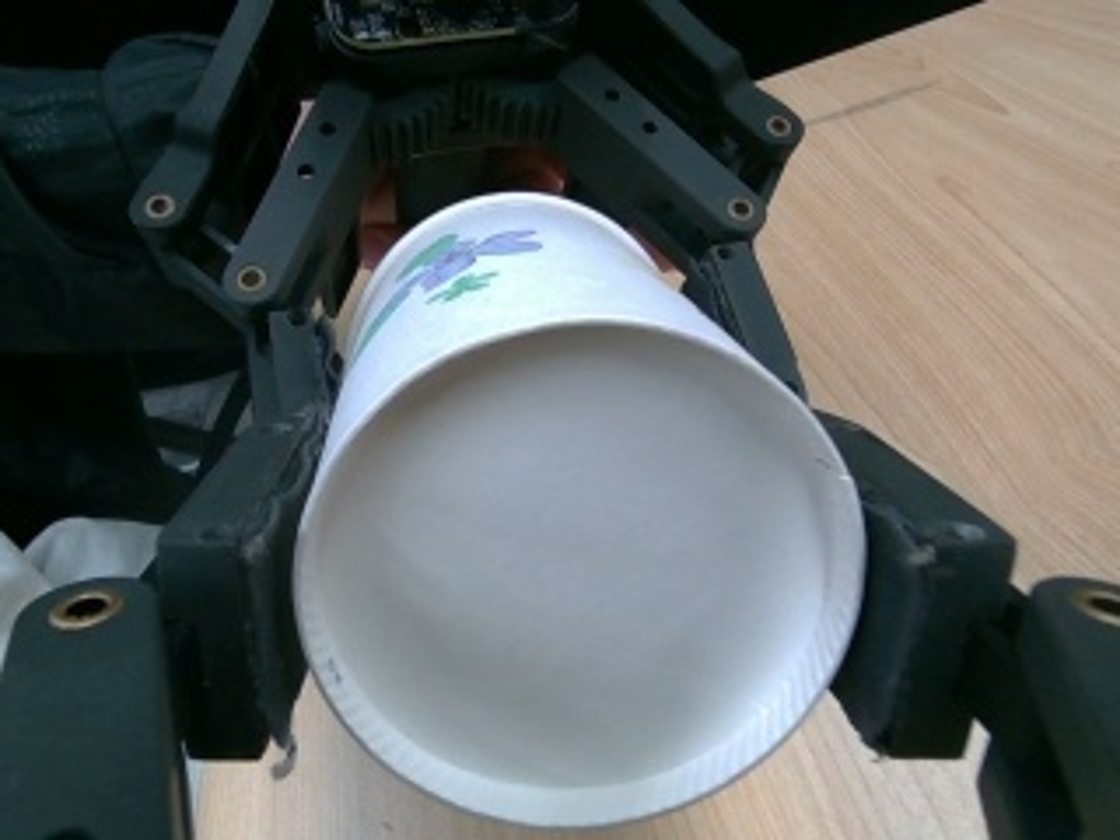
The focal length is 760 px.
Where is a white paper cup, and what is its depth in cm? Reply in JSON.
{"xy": [582, 547], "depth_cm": 7.3}
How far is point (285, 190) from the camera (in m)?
0.136
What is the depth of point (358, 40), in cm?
14.4
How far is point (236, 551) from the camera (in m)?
0.067
